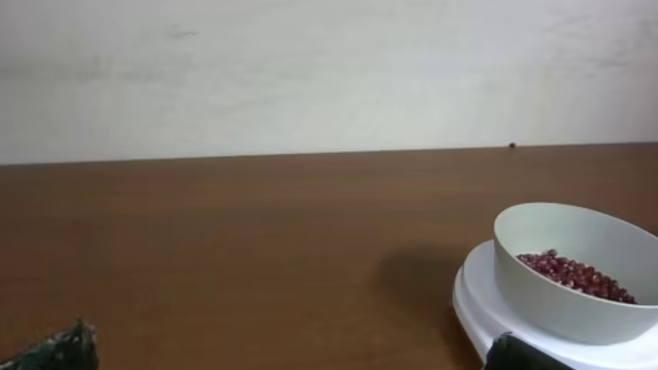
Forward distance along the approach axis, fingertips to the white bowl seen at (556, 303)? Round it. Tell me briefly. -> 14 cm along the approach axis.
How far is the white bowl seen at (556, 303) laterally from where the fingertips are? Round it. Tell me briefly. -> Best guess: 17 cm right.
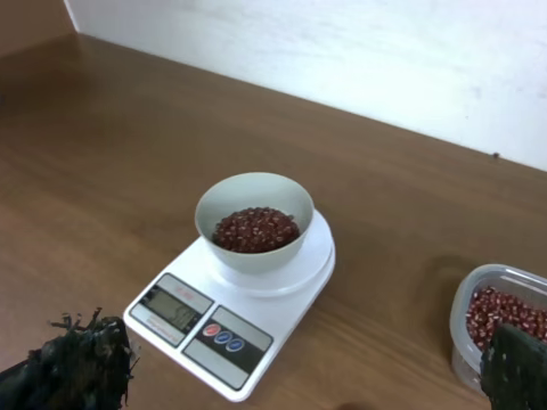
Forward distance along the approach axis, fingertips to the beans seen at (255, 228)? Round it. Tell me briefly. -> 29 cm along the approach axis.
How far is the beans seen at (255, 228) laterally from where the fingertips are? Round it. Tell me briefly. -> Best guess: 6 cm left.
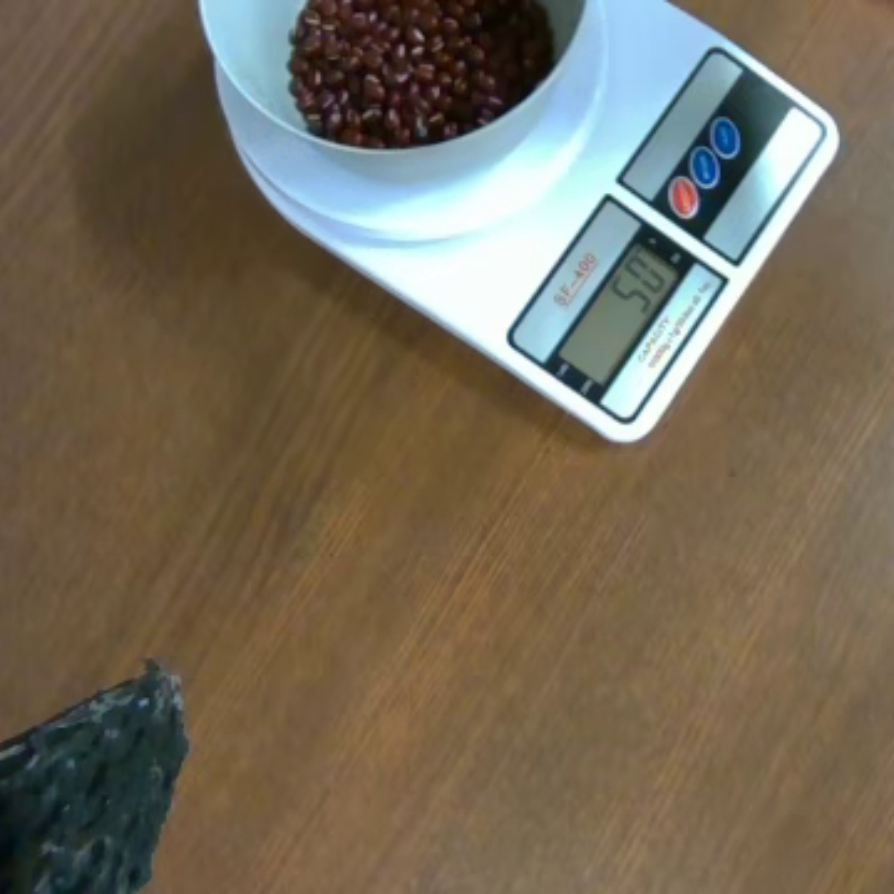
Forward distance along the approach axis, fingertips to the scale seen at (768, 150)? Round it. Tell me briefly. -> 25 cm along the approach axis.
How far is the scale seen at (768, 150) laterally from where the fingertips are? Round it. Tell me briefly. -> Best guess: 8 cm right.
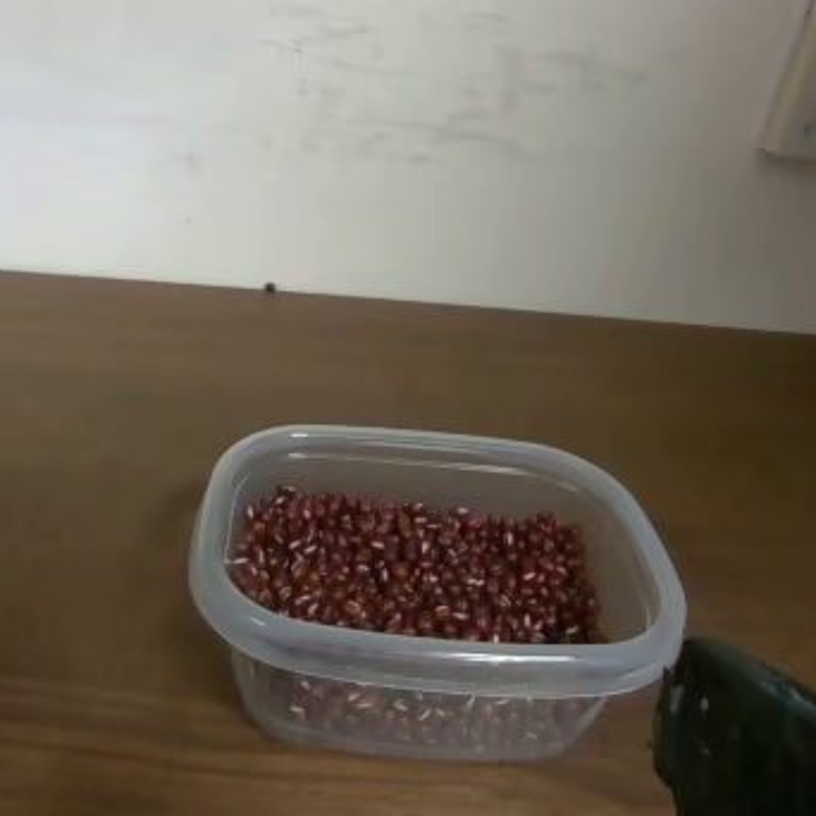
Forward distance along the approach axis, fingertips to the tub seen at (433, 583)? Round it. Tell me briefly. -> 16 cm along the approach axis.
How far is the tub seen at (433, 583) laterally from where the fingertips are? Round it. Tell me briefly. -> Best guess: 5 cm right.
